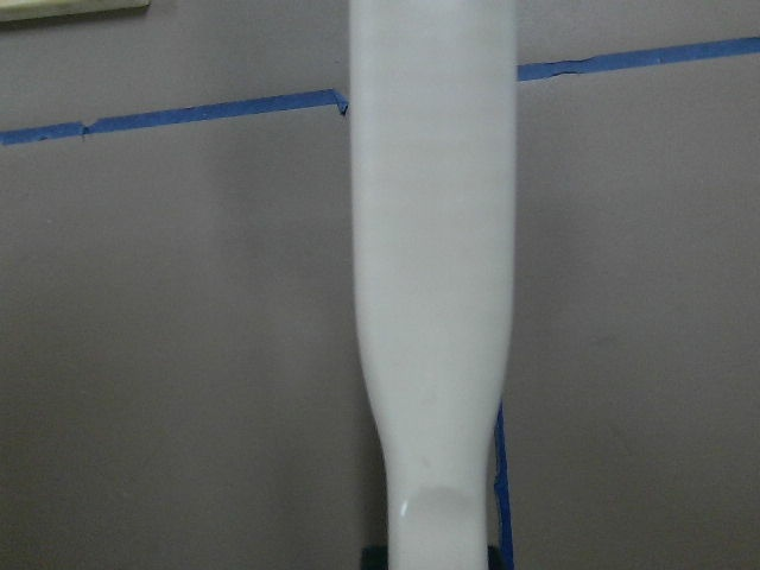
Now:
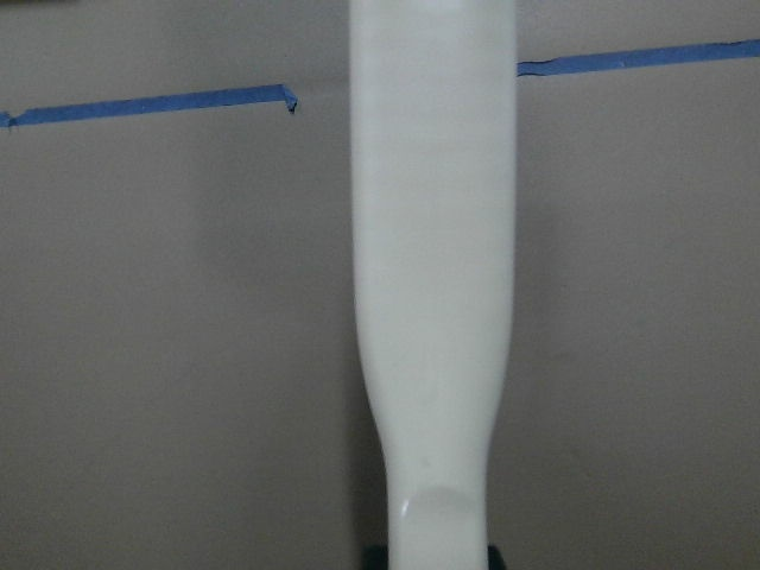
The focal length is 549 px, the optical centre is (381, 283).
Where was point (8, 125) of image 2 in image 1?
[82, 133]
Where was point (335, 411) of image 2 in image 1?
hidden
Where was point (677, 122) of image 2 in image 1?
[713, 115]
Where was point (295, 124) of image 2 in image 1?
[345, 126]
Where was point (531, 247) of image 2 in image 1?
[572, 237]
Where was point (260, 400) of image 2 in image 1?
[315, 386]
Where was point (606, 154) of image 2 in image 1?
[644, 147]
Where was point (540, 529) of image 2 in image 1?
[586, 508]
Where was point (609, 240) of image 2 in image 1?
[649, 229]
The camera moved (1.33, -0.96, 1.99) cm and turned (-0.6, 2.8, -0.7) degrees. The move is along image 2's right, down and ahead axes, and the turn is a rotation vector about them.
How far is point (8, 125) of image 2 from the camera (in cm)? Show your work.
Match in image 1: (82, 133)
Lens distortion: small
Corrected for the turn = (82, 133) rotated by (0.6, -2.8, 0.7) degrees = (47, 118)
Shift in x = 47 - 8 = 39 px
Pixels from centre = 47 - 381 = -334 px
Depth = (focal length * move right - pixels from centre * move ahead) / shift = (549 * 1.33 - (-334) * 1.99) / 39 = (730.17 - (-664.66)) / 39 = 1394.83 / 39 = 35.8 cm
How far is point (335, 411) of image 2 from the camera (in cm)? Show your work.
Match in image 1: hidden, so can't triangulate
Estimated depth: about 33.9 cm
